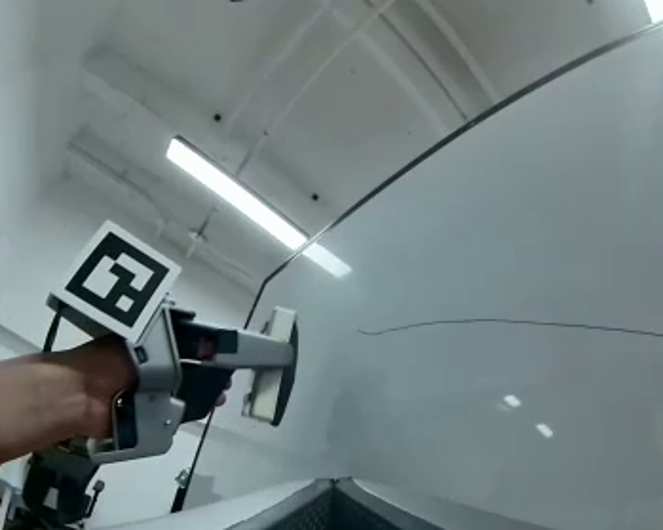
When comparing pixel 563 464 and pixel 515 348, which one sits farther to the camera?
pixel 515 348

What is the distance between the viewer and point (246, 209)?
82.86 inches

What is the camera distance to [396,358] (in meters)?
0.230

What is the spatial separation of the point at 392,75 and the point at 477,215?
2.001 meters

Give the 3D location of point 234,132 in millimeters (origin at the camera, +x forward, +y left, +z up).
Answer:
(2320, 788, 1112)

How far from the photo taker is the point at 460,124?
186.1 centimetres

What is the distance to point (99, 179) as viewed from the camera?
8.594 feet

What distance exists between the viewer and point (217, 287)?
3153 mm

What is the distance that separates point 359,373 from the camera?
0.256m

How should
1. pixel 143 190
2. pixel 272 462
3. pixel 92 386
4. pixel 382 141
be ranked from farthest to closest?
pixel 143 190, pixel 382 141, pixel 272 462, pixel 92 386

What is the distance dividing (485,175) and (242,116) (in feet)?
7.812

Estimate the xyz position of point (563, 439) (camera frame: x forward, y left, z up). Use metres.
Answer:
(0.097, -0.114, -0.079)

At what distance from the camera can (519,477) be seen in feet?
0.330

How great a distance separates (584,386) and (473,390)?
0.218 ft

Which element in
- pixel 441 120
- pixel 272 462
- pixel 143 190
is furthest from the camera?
pixel 143 190

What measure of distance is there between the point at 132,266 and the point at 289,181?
2486 mm

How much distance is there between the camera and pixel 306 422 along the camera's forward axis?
27.3cm

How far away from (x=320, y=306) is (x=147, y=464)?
294.8cm

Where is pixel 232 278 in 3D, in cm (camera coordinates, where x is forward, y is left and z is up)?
(324.5, 113.2, -12.9)

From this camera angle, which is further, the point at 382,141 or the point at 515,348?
the point at 382,141

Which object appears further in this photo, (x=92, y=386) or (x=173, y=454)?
(x=173, y=454)

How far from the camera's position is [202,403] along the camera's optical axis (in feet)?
0.738

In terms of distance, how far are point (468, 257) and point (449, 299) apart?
4.3 cm
